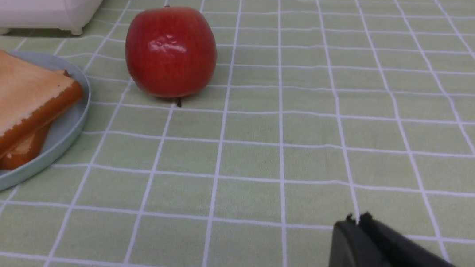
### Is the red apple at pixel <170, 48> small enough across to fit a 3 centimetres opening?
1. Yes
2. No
2

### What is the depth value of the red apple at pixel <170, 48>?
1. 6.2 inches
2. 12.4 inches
2

